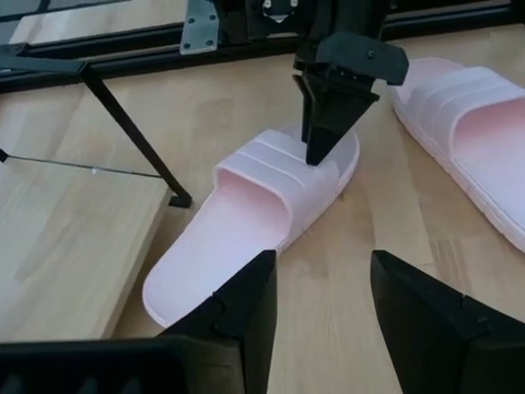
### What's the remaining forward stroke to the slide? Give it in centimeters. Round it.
Close to 21 centimeters.

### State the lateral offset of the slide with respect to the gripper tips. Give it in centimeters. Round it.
Best guess: 4 centimeters to the left.

